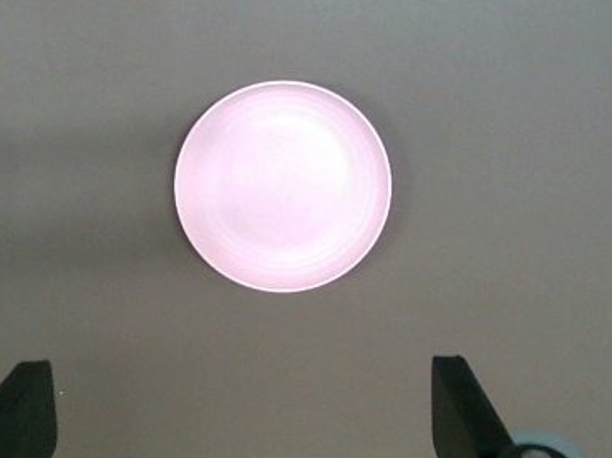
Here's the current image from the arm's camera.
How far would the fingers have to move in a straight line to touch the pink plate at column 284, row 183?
Around 435 millimetres

